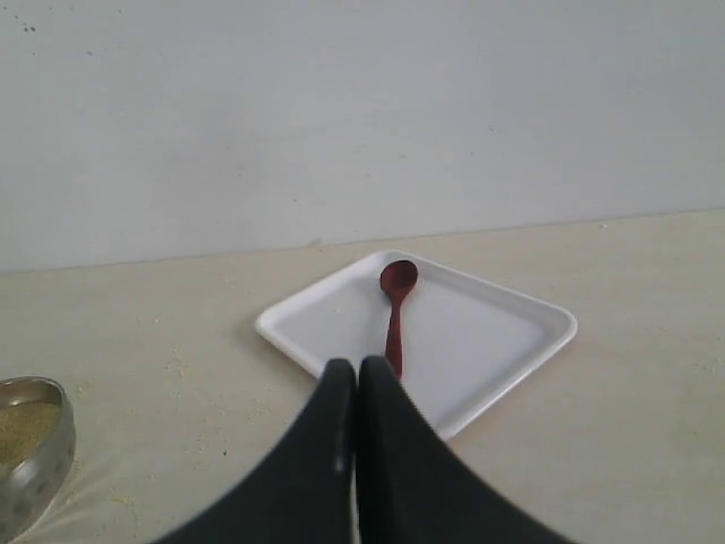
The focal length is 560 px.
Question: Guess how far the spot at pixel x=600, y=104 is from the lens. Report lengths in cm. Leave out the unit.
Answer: 58.8

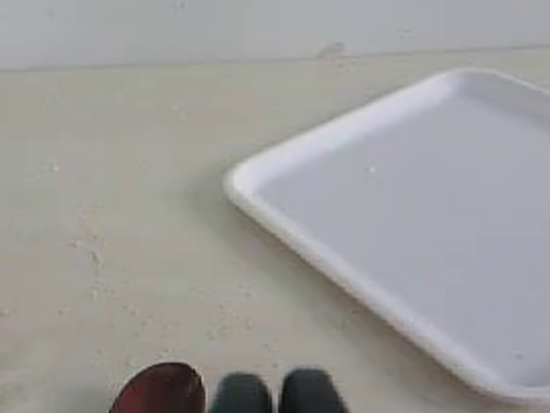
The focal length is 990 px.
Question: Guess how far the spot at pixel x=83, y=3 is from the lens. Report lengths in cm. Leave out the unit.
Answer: 74.3

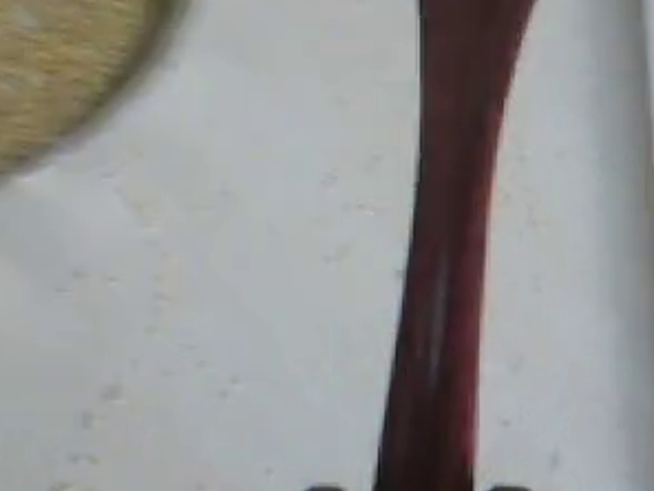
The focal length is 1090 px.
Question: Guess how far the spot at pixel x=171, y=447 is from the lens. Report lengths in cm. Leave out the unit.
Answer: 27.5

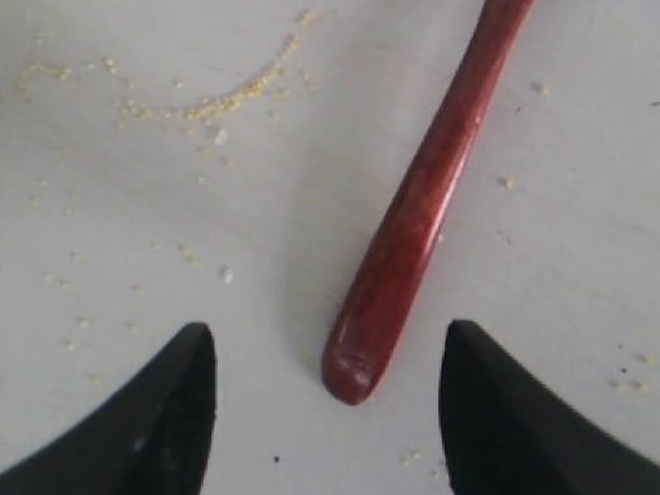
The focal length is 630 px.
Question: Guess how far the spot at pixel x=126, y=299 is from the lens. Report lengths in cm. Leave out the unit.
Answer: 17.2

